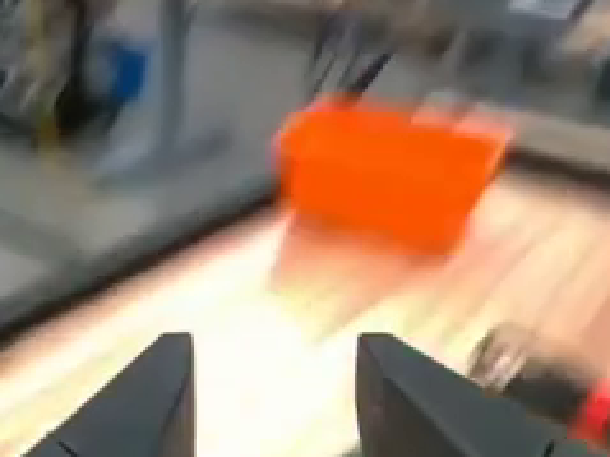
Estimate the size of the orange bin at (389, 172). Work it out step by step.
Real span: about 14.5 cm
Edge pixels: (279, 159), (483, 193)
Span in pixels = sqrt((483 - 279)^2 + (193 - 159)^2) = 207 px
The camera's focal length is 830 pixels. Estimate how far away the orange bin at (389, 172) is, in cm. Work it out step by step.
Depth = focal length * real span / span in pixels = 830 * 14.5 / 207 = 58.1 cm
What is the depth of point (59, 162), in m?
3.164
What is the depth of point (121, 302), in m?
0.520
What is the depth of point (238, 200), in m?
0.637
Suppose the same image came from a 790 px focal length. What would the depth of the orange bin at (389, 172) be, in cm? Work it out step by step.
Depth = focal length * real span / span in pixels = 790 * 14.5 / 207 = 55.3 cm
